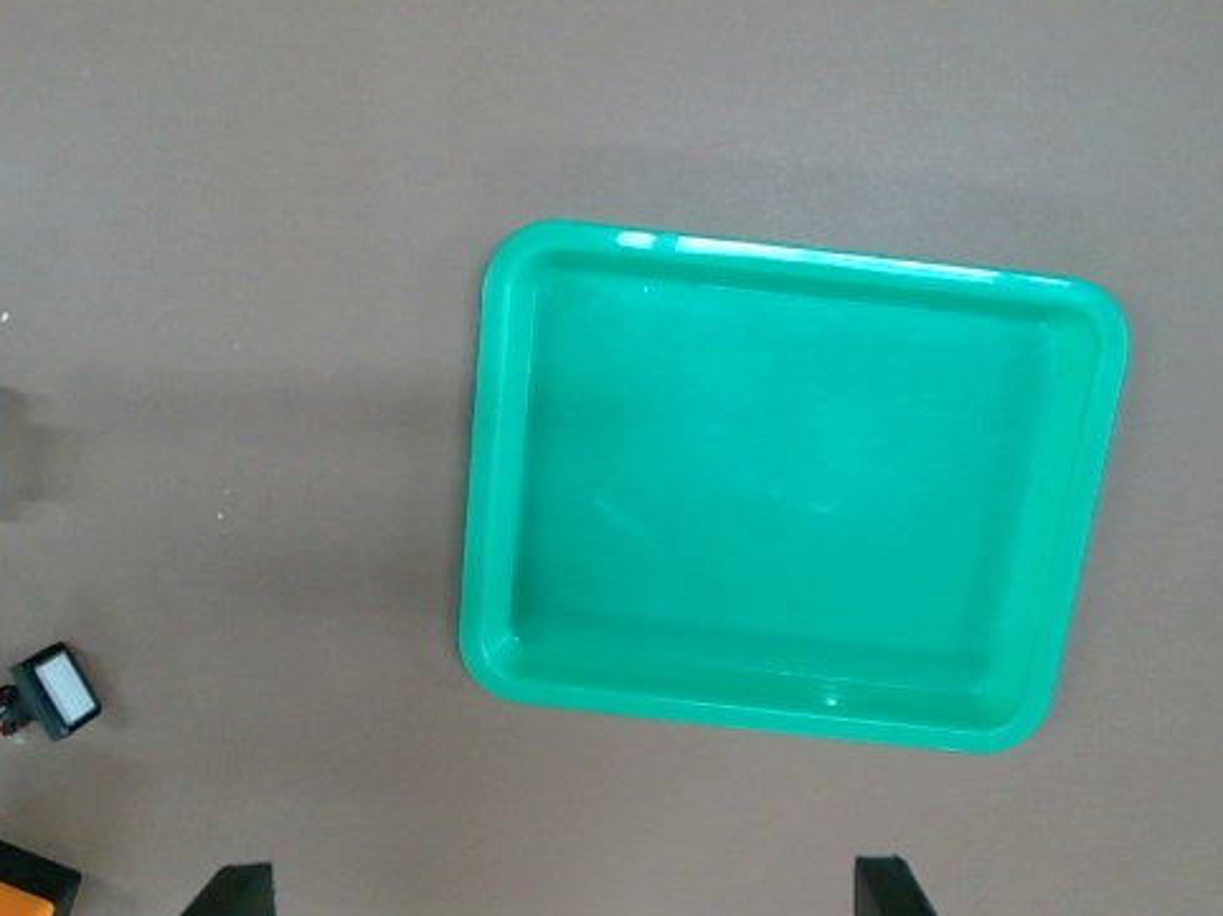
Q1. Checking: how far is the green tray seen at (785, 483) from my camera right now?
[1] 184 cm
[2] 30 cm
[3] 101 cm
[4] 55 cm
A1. 4

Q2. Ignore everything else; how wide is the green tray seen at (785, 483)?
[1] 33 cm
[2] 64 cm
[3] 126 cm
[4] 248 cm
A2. 1

